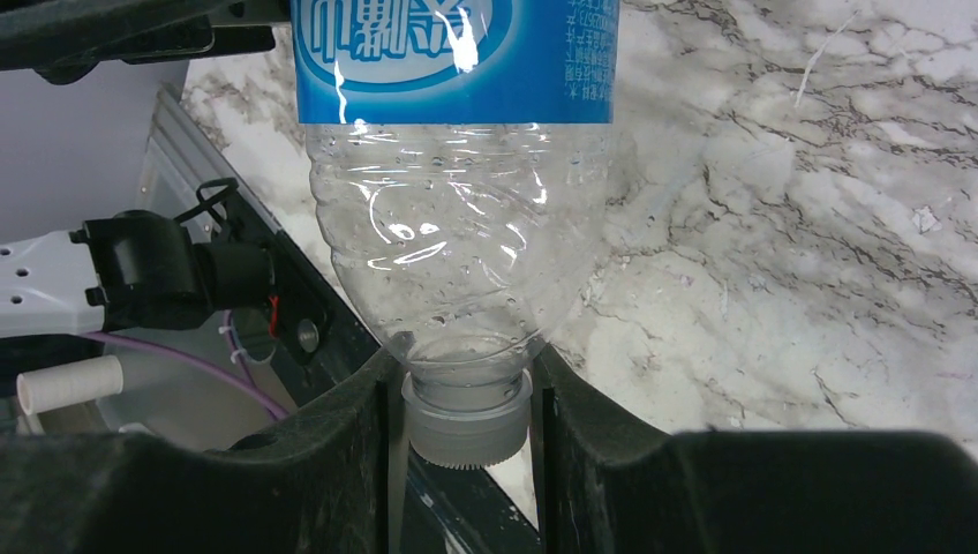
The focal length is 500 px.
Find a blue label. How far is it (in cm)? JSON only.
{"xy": [401, 60], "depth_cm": 7.5}
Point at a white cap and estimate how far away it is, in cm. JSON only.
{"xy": [459, 439], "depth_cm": 10.9}
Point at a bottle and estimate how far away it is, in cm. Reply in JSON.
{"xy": [457, 87], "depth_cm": 7.6}
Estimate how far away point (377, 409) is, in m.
0.092
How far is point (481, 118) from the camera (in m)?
0.079
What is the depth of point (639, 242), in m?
0.277
